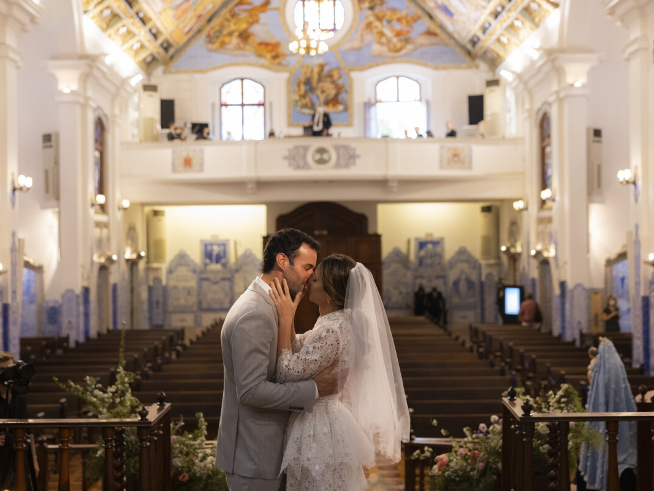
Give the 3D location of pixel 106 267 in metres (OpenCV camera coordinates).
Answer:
(-5.21, 0.52, 19.21)

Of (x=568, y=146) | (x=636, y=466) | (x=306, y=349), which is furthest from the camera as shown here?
(x=568, y=146)

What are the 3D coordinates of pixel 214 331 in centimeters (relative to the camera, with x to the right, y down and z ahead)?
(-256, 195, 1849)

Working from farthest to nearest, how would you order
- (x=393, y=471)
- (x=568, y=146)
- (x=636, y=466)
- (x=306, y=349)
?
(x=568, y=146) > (x=393, y=471) > (x=636, y=466) > (x=306, y=349)

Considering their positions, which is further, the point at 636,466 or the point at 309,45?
the point at 309,45

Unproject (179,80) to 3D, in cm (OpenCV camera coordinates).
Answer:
(-416, -467, 2291)

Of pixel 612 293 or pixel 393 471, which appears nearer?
pixel 393 471

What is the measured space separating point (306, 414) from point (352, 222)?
19100 mm

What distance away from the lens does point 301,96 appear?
23012mm

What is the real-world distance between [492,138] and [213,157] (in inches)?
272

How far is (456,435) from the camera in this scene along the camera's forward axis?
30.1 feet

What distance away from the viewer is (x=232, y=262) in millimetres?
24812

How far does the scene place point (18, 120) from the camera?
1731cm

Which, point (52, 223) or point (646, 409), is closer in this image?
point (646, 409)

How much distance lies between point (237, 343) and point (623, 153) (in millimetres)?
15495

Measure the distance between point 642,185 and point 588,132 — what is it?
4.98 metres

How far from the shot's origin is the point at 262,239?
23490 mm

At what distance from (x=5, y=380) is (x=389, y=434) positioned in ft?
9.24

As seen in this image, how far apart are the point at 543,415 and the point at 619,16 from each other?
32.2 ft

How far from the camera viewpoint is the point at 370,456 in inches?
155

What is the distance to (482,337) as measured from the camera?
17.3m

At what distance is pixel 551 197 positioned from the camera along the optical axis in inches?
702

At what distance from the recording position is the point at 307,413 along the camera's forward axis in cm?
379
